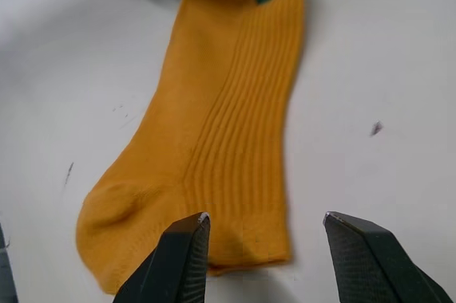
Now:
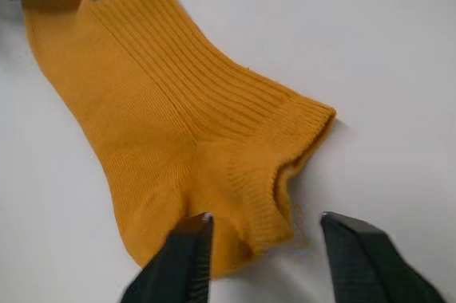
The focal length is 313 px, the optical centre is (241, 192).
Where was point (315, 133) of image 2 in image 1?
moved
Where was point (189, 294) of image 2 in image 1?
on the gripper
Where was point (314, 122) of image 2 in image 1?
moved
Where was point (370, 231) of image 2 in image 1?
on the gripper
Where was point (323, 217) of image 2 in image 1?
on the gripper
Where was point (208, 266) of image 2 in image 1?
on the gripper
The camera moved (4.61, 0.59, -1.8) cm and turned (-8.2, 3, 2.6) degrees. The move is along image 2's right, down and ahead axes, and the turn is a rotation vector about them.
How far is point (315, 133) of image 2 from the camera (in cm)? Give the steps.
Match in image 1: it moved, so can't triangulate
Estimated depth ≈ 11.4 cm
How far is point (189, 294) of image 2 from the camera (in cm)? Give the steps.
Match in image 1: it moves with the camera, so can't triangulate
Estimated depth ≈ 6.0 cm
